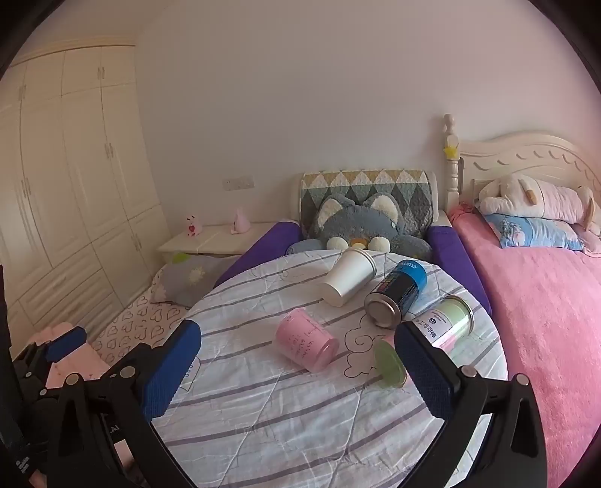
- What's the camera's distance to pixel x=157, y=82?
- 1250 millimeters
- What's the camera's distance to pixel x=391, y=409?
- 203 millimeters
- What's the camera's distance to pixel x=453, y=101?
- 774 millimeters
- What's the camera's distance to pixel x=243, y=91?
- 1143 millimeters
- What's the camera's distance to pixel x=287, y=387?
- 261 millimeters
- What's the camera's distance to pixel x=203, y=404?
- 241 millimeters
